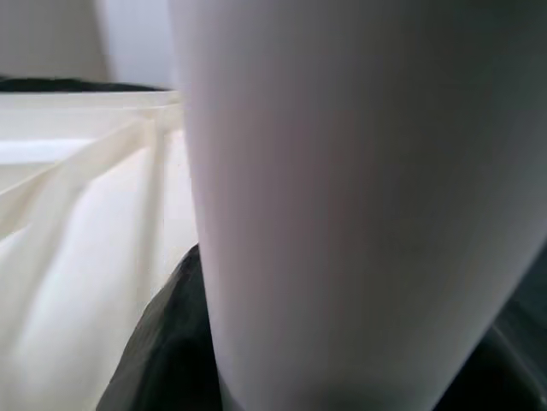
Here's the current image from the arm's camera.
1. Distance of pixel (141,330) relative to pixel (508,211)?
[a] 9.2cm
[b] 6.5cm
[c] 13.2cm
[b]
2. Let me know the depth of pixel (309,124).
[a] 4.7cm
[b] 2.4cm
[a]
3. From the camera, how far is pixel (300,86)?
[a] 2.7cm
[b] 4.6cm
[b]
